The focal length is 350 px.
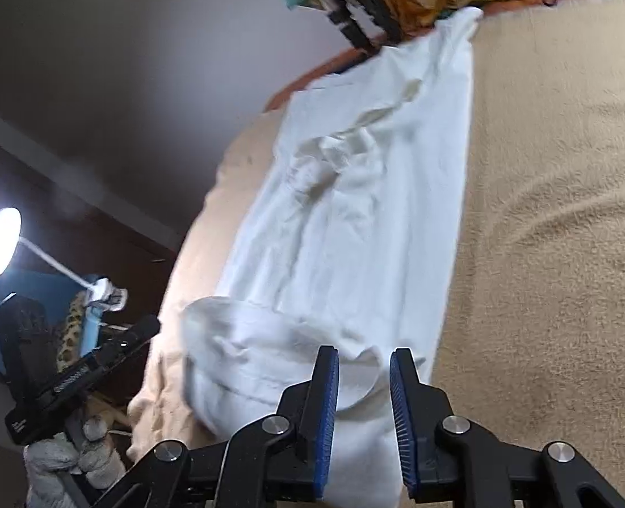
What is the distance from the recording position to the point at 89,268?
1.352 metres

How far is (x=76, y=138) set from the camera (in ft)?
3.319

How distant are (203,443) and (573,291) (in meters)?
0.305

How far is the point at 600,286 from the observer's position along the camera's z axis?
120 mm

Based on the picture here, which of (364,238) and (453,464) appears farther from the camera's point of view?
(364,238)

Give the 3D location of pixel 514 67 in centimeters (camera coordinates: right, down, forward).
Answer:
(15.2, -15.1, 21.3)

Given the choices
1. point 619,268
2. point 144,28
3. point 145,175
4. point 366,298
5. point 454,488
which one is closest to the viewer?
point 454,488

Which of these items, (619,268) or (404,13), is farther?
(404,13)

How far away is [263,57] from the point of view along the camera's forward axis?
0.533 meters

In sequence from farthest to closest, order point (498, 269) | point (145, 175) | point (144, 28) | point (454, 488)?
point (145, 175) → point (144, 28) → point (498, 269) → point (454, 488)

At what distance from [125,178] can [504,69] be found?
1.394 m

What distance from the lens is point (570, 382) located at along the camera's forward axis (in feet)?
0.371

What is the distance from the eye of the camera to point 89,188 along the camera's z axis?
4.641ft

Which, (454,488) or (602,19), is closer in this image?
(454,488)

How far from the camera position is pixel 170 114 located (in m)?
0.777

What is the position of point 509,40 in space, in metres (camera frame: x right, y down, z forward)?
(0.165, -0.193, 0.229)

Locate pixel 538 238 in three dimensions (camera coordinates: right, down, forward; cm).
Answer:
(11.5, -0.9, 15.3)

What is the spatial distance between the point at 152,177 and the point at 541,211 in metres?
1.272

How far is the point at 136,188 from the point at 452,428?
59.93 inches

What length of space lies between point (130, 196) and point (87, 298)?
908 millimetres

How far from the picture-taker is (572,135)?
6.25 inches

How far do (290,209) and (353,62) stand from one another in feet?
0.748

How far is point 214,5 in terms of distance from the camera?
0.440 m
